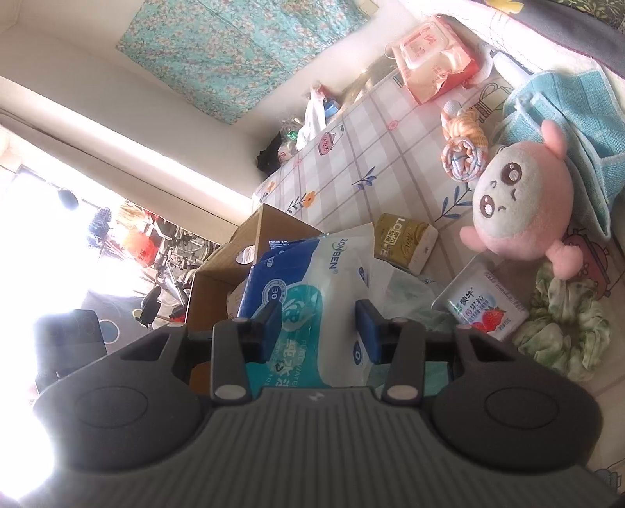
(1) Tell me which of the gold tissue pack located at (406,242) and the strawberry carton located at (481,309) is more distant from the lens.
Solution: the gold tissue pack
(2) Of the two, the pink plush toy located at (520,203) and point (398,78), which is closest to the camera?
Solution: the pink plush toy located at (520,203)
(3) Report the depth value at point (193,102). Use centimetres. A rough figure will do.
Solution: roughly 178 cm
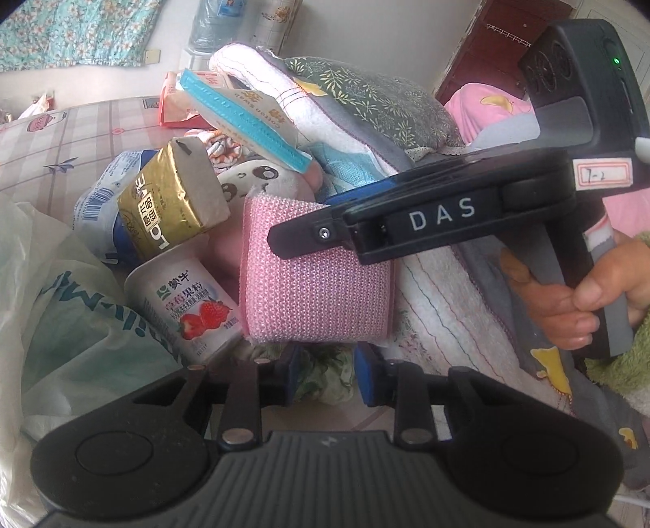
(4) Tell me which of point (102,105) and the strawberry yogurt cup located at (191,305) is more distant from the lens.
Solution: point (102,105)
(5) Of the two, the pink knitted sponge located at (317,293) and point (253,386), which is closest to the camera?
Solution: point (253,386)
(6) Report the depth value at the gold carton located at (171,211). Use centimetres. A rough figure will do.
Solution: roughly 15 cm
